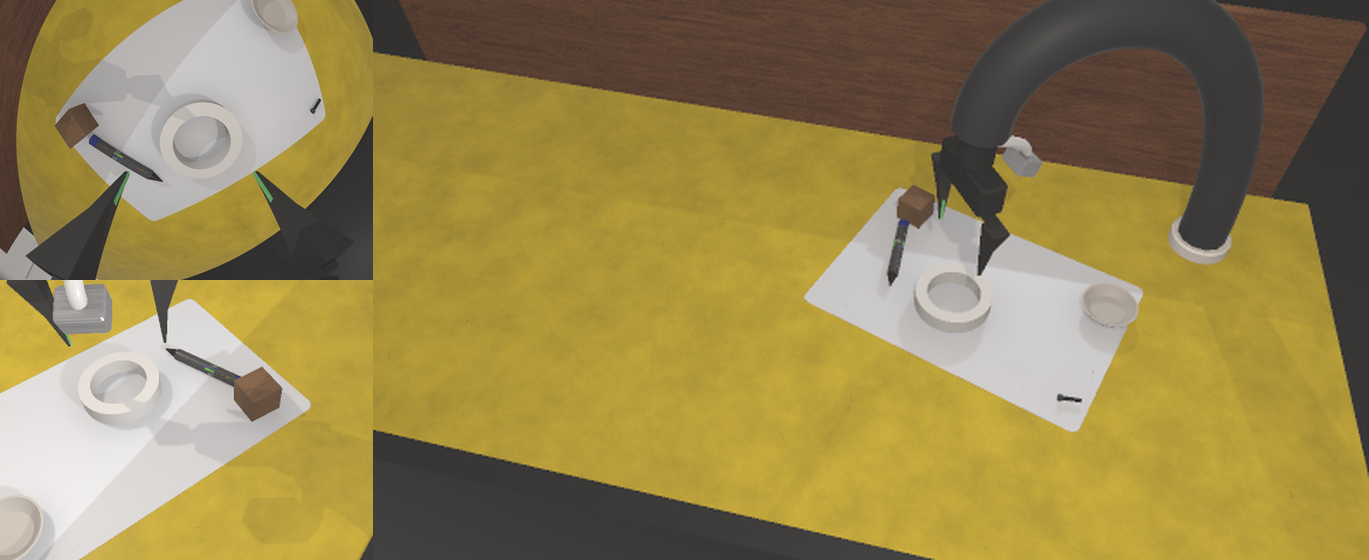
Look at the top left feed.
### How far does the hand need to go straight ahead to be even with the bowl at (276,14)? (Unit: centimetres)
about 9.1 cm

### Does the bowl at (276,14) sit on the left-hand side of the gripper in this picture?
no

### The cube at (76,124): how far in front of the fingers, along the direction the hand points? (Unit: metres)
about 0.056 m

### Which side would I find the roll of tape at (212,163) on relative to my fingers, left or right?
right

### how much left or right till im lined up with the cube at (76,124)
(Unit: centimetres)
14.5 cm to the left

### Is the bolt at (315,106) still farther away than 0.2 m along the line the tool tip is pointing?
no

